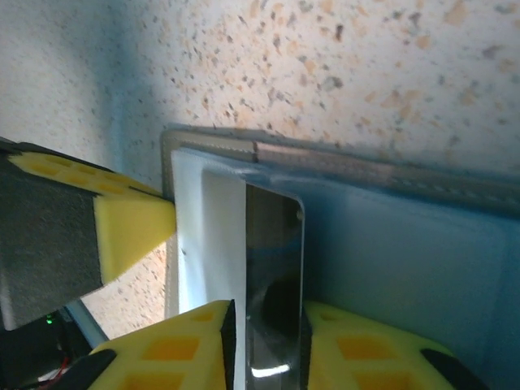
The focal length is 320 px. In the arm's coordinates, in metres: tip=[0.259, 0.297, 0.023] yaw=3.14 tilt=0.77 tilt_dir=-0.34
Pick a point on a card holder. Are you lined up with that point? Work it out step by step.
Card holder: at (407, 259)
Where the gripper would land if lowered vertically: (275, 309)
Error right in the image: about 0.036 m
Error up in the image: about 0.026 m
Image right, in the arm's axes = (cos(yaw), sin(yaw)) = (cos(3.14), sin(3.14)) = (-1.000, 0.002)
Image up, in the arm's axes = (-sin(yaw), cos(yaw)) = (-0.002, -1.000)
Move = error right * image right + error up * image up = 0.036 * (-1.000, 0.002) + 0.026 * (-0.002, -1.000) = (-0.036, -0.026) m
Goal = tip + move = (0.259, 0.297) + (-0.036, -0.026) = (0.223, 0.271) m
Distance to move = sqrt((-0.036)^2 + (-0.026)^2) = 0.044 m
Lined up (within 0.02 m)? 0.044 >= 0.02, so no
